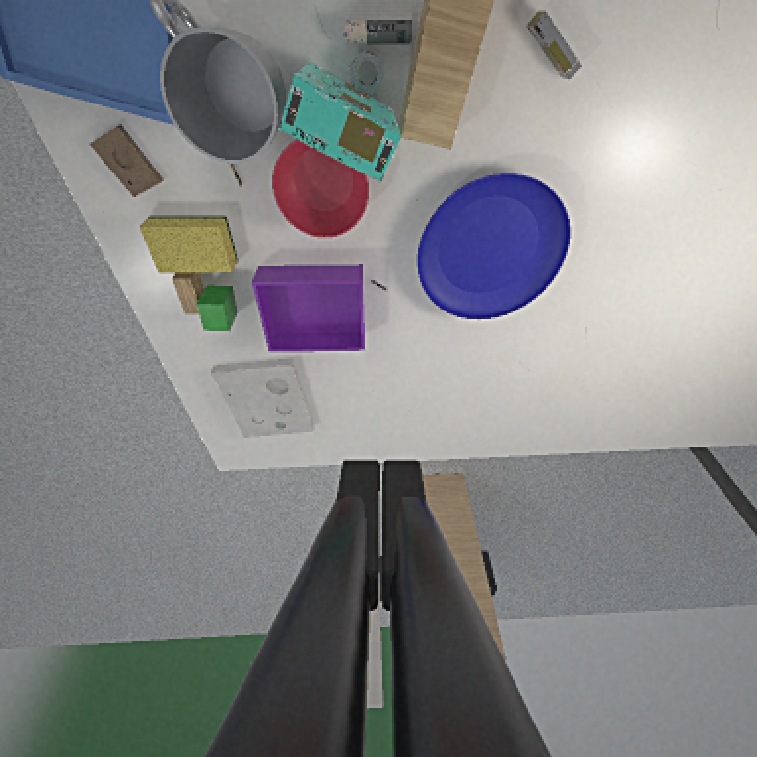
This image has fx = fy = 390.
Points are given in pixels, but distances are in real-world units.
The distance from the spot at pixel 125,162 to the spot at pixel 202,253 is 12.2 centimetres.
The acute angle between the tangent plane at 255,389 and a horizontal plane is 1 degree.
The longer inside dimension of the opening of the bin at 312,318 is 13.8 centimetres.
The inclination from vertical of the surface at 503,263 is 90 degrees.
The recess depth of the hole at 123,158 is 0.4 centimetres.
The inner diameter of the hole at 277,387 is 3.9 centimetres.
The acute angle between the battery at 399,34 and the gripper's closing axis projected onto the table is 1 degree.
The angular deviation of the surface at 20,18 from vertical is 90 degrees.
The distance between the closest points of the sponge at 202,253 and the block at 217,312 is 3.4 centimetres.
